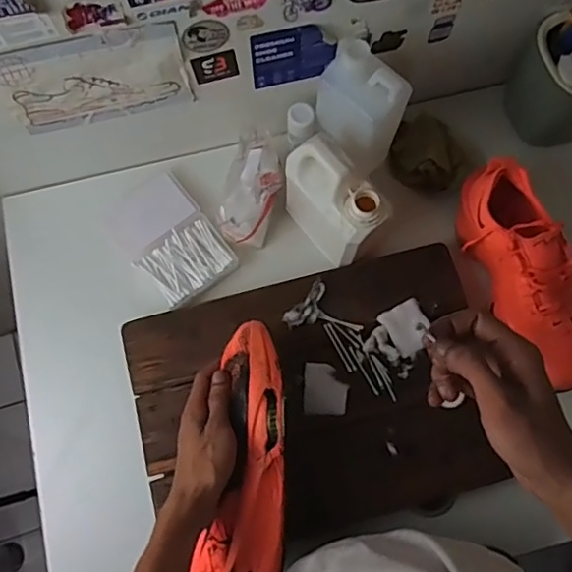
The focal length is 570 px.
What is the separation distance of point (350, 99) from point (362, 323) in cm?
26.2

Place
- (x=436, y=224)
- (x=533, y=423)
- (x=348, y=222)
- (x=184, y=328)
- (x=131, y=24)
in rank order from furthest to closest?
(x=436, y=224), (x=184, y=328), (x=348, y=222), (x=131, y=24), (x=533, y=423)

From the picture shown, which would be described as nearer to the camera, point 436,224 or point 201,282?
point 201,282

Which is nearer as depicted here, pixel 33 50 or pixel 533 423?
pixel 533 423

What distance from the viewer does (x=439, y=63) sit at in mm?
696

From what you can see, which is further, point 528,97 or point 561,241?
point 528,97

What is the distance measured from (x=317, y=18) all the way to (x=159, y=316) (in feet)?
1.285

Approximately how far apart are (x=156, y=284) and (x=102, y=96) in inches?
9.14

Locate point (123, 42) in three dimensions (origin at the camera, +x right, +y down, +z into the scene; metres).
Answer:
(-0.158, -0.236, 0.541)

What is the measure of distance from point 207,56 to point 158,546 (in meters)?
0.471

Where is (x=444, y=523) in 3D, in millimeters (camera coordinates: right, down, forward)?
(201, 299, 731)

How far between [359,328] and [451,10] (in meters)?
0.380

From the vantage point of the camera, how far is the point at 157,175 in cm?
77.2

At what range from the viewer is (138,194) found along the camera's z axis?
0.778m

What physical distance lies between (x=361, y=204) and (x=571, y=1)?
1.204 feet

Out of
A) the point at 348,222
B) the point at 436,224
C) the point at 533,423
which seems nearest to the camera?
the point at 533,423

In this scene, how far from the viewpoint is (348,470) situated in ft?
2.144

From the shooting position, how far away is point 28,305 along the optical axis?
744mm

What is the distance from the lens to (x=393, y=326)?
2.224 ft

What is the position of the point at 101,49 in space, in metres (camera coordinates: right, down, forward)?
(-0.180, -0.231, 0.545)

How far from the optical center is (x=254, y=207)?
68.6 cm

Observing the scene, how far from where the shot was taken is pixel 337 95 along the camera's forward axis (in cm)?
63.1

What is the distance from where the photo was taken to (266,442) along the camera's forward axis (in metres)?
0.554
